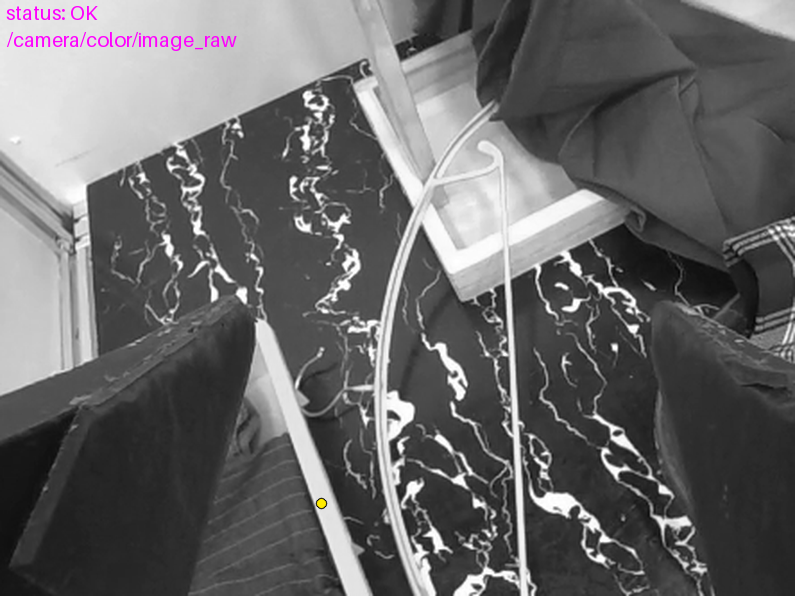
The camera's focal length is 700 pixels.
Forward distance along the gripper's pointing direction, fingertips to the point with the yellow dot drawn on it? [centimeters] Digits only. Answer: 7.0
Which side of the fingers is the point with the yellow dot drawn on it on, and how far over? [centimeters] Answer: 8.8 left
